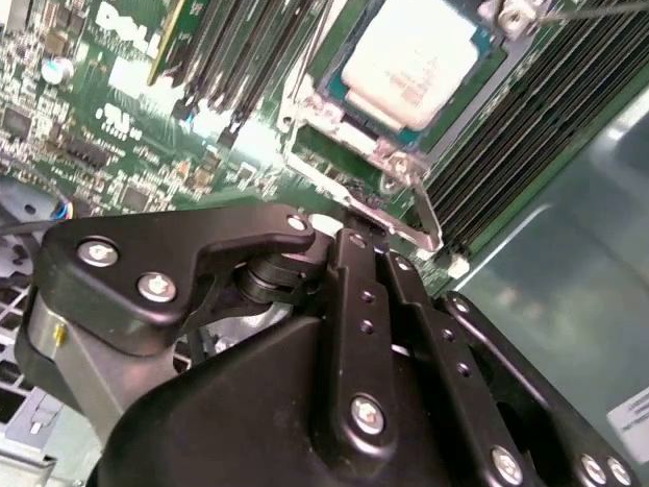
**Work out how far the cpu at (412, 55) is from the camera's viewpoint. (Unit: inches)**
Approximately 6.3 inches

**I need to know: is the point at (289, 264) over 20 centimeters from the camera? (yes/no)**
No

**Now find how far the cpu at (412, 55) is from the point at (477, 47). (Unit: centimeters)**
Approximately 2.6 centimeters

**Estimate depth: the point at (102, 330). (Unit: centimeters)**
Approximately 6.7 centimeters

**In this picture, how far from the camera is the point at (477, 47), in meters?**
Approximately 0.160 meters

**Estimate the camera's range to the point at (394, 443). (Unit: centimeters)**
Approximately 6.1 centimeters

